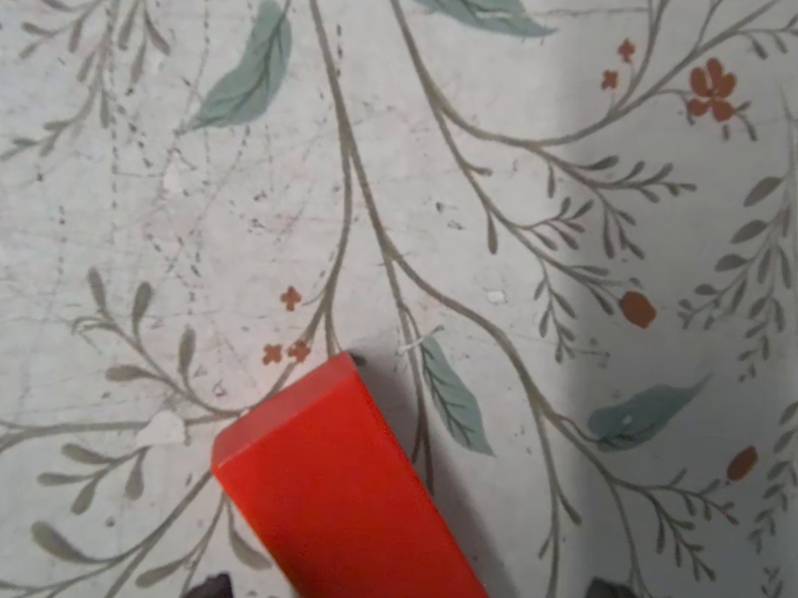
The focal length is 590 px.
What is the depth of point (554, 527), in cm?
13.6
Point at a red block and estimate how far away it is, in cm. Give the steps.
Location: (351, 530)
Edges: (289, 583), (427, 491)
Apparent size = √((427 - 289)² + (583 - 491)²) = 166 px
Actual size ≈ 2.9 cm
Distance = focal length · actual size / apparent size = 590 · 2.9 / 166 = 10.3 cm
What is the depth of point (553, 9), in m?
0.12
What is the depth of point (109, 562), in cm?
11.3
